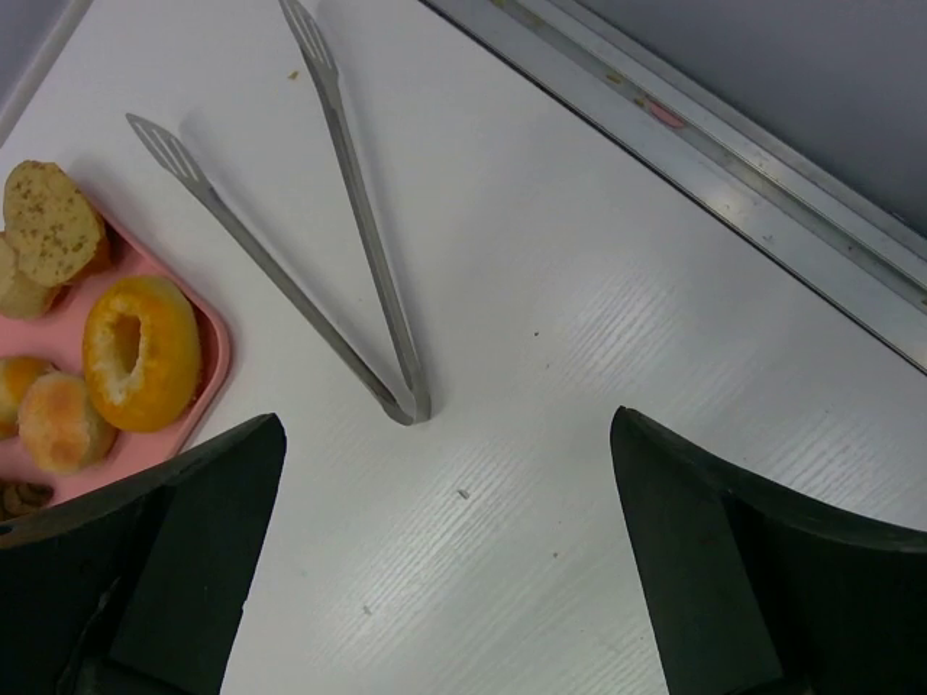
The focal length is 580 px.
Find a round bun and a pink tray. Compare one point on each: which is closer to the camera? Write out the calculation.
Round bun: at (65, 435), depth ≈ 35.9 cm
Pink tray: at (52, 336), depth ≈ 41.3 cm
Depths: 35.9 < 41.3
Answer: round bun
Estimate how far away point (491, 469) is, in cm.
30.7
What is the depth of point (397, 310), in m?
0.330
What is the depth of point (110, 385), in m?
0.349
